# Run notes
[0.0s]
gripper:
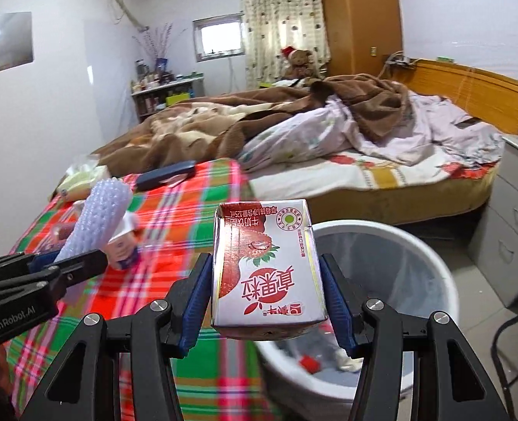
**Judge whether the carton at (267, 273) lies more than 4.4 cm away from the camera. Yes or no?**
Yes

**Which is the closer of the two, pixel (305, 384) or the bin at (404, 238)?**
Pixel (305, 384)

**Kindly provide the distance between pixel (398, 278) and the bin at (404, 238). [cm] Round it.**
Around 6 cm

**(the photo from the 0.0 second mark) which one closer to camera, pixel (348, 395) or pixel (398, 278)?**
Pixel (348, 395)

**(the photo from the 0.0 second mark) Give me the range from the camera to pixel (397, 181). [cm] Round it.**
Around 64 cm

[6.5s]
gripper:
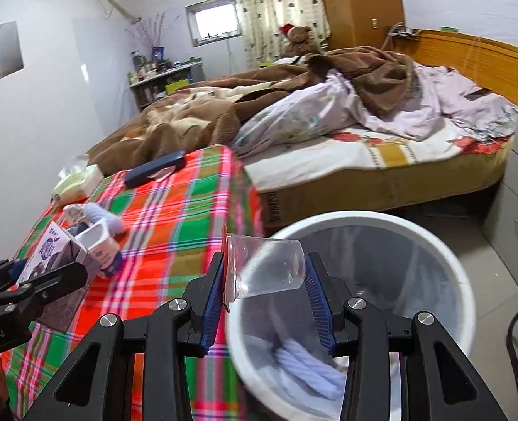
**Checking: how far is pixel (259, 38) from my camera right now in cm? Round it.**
Around 203 cm

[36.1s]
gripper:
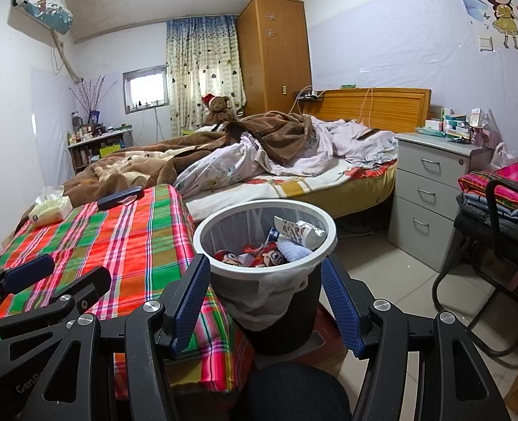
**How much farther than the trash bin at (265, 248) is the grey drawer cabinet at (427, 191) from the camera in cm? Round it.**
Around 39 cm

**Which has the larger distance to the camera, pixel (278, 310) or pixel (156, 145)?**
Pixel (156, 145)

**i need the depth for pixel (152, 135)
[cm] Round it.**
Around 259 cm

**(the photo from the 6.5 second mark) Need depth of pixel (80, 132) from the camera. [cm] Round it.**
Around 132 cm

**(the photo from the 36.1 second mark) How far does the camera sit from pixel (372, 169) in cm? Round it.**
Around 103 cm

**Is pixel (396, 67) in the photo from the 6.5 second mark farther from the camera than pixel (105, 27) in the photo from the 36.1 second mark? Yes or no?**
No

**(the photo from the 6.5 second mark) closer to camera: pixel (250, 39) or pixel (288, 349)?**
Pixel (288, 349)

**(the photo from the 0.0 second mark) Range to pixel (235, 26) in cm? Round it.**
Around 210 cm

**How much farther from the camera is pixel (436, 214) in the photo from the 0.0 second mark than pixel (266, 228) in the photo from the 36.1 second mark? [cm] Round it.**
16 cm

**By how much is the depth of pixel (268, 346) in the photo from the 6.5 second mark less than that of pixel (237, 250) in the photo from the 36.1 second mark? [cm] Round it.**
24 cm

